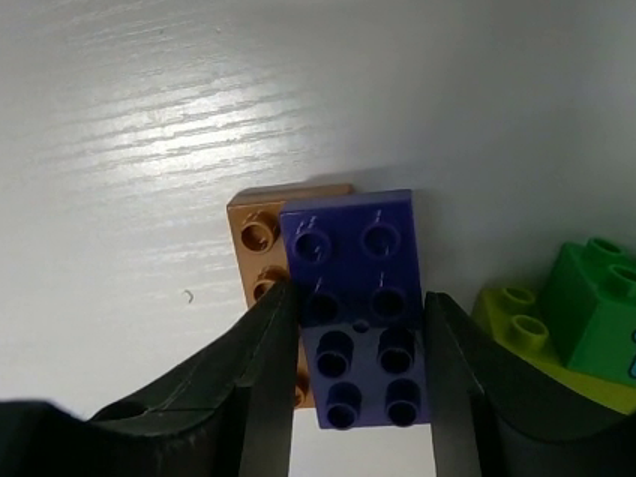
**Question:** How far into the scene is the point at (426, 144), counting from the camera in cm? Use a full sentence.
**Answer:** The distance from the camera to the point at (426, 144) is 14.6 cm.

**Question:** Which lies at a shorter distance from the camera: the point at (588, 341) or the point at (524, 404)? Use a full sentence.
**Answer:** The point at (588, 341) and the point at (524, 404) differ in depth, and the closer of them is the point at (524, 404).

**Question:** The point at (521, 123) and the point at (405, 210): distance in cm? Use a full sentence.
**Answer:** A string stretched from the point at (521, 123) to the point at (405, 210) would measure 3.7 cm.

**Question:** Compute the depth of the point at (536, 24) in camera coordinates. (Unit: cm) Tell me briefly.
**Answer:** The scene depth at the point at (536, 24) is 13.1 cm.

